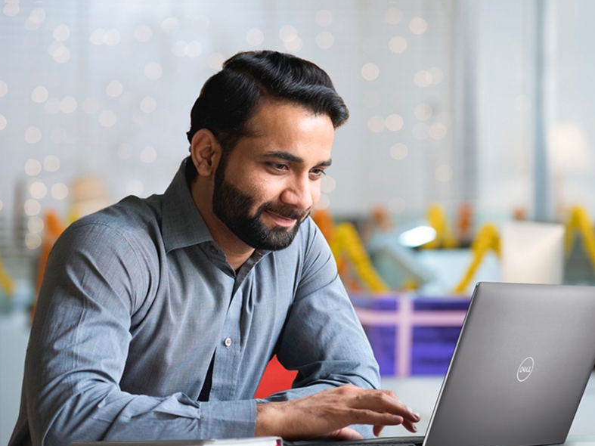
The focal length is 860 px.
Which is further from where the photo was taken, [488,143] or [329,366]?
[488,143]

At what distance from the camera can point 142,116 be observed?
198 inches

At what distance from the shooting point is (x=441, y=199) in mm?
5528

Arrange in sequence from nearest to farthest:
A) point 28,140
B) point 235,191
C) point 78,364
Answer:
point 78,364 < point 235,191 < point 28,140

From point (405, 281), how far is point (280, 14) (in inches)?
70.2

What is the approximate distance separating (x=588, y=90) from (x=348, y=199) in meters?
1.70

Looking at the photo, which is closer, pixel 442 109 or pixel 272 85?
pixel 272 85

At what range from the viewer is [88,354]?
138cm

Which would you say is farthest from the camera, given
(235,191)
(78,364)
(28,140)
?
(28,140)

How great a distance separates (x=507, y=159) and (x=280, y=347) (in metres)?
4.09

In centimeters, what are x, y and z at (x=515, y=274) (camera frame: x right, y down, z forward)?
(74, 17, 291)

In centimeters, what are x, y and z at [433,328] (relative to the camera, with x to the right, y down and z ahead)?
(60, 47, 380)

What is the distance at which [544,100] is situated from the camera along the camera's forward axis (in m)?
5.58

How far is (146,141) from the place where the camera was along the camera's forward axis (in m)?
5.04

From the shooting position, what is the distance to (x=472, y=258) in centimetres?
532

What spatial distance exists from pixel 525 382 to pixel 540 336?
77 millimetres

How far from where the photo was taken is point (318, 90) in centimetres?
165

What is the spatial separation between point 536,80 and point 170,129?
2383 mm

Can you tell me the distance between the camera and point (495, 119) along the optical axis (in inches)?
221

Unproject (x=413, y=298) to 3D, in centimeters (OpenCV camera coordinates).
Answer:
(51, 34, 381)

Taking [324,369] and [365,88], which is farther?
[365,88]

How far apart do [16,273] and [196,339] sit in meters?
3.56

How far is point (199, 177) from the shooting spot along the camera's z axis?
5.79ft
